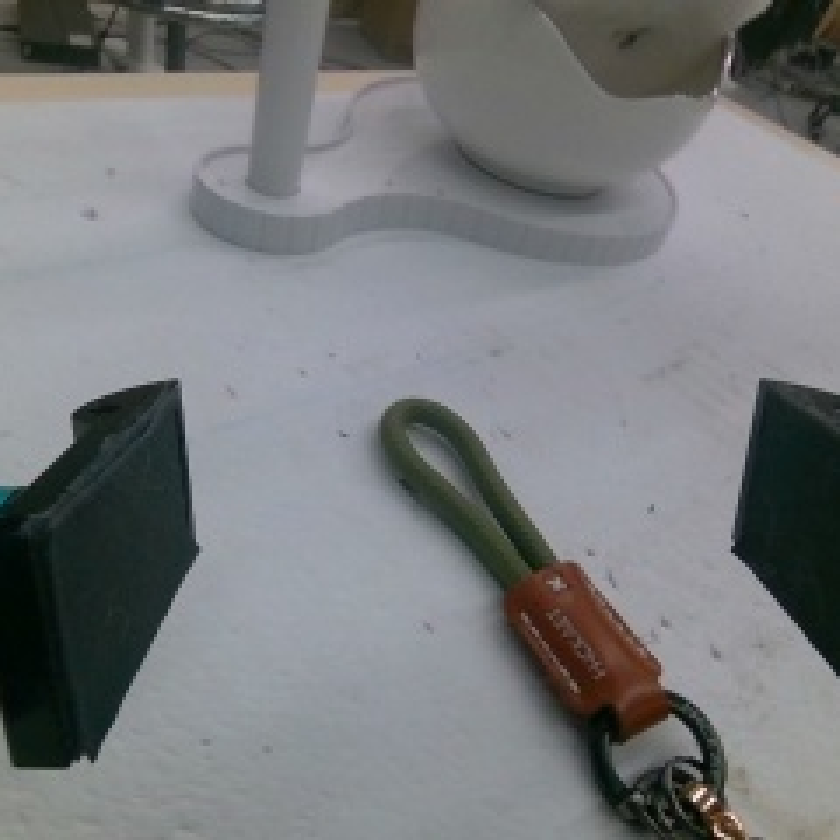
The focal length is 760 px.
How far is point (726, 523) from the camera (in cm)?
22.7
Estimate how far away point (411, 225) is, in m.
0.314
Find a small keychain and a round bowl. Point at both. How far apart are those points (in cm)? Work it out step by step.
Small keychain: at (603, 670), depth ~ 16.1 cm
Round bowl: at (565, 138), depth ~ 30.3 cm
Gap across the image ~ 16.7 cm
Depth gap = 30.3 - 16.1 = 14.2 cm
Total distance = sqrt(gap across the image**2 + depth gap**2) = sqrt(16.7**2 + 14.2**2) = 21.9 cm
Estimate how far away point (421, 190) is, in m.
0.312
